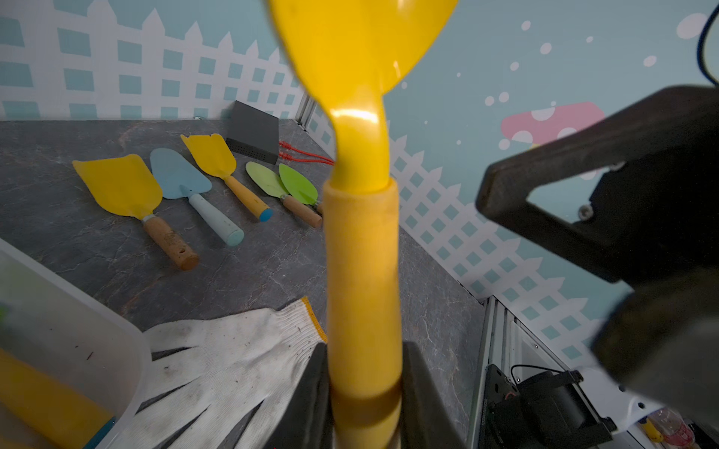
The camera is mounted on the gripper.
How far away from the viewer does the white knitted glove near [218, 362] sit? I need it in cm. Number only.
26.2

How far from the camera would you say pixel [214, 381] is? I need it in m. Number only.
0.250

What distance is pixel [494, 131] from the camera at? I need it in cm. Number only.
55.6

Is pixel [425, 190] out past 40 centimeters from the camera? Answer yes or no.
Yes

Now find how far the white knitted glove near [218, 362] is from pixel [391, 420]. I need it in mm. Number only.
272

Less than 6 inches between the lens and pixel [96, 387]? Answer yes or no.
No

